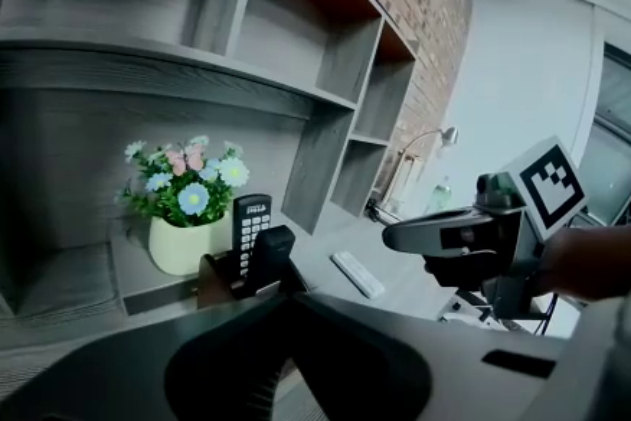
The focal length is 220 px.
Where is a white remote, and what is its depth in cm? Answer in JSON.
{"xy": [357, 276], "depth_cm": 44.1}
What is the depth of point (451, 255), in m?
0.16
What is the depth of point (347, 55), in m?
0.44
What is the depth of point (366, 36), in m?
0.40
